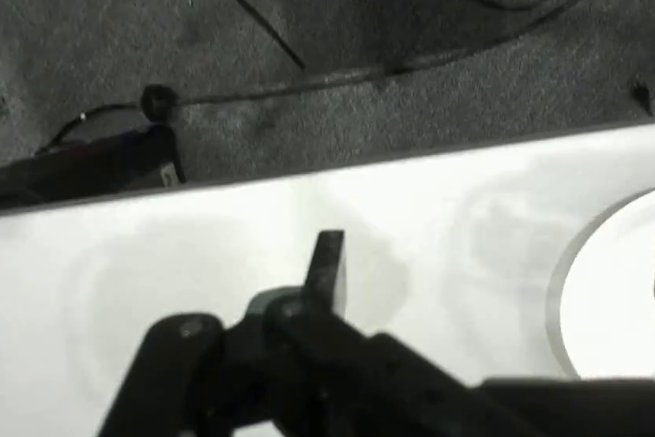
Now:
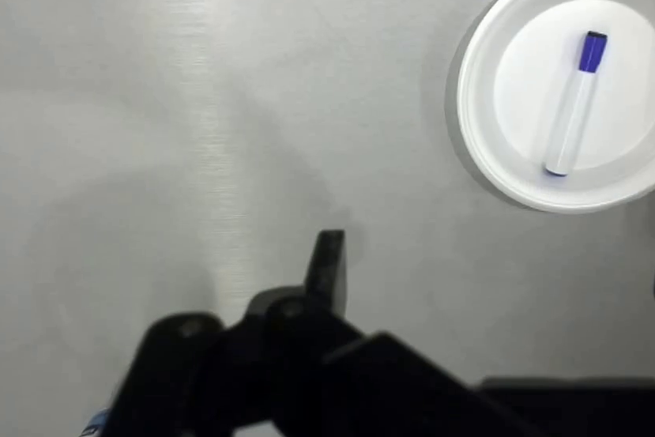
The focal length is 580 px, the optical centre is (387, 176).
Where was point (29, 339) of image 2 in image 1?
out of view
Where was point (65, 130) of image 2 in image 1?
hidden
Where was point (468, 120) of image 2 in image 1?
[578, 342]
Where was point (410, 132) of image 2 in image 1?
[519, 354]
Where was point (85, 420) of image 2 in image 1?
out of view
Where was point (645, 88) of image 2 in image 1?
out of view
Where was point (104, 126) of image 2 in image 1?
hidden
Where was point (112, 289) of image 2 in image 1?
out of view
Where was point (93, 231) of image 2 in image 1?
out of view
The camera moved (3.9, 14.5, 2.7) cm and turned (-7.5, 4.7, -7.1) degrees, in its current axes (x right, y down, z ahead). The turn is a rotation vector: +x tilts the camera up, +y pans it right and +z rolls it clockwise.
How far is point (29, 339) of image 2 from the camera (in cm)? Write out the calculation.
Same point in image 1: out of view, so can't triangulate
Depth by eye ≈ 62.1 cm
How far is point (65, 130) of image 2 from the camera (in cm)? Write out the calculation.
Same point in image 1: hidden, so can't triangulate
Depth by eye ≈ 53.2 cm
